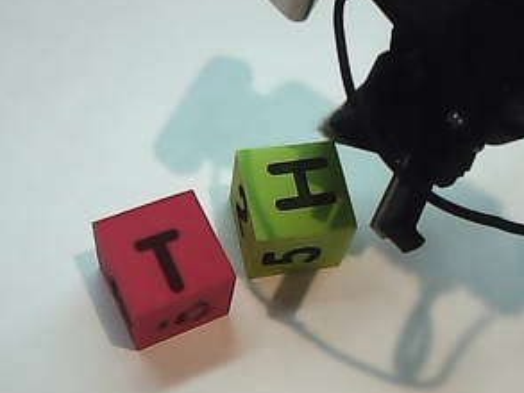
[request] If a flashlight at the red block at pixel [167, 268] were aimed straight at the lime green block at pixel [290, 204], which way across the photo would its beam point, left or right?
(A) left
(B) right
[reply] (B)
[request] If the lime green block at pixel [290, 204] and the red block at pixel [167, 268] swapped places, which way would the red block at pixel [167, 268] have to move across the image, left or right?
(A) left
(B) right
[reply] (B)
